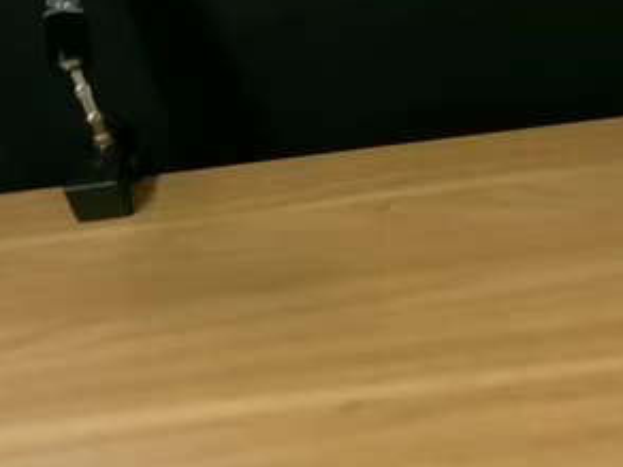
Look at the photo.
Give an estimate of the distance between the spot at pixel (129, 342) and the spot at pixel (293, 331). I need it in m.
0.109 m
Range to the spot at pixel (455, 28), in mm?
716 mm
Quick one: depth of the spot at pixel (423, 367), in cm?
50.0 cm
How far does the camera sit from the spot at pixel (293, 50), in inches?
29.2 in
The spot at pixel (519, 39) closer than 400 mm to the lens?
No
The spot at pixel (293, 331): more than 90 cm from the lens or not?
No
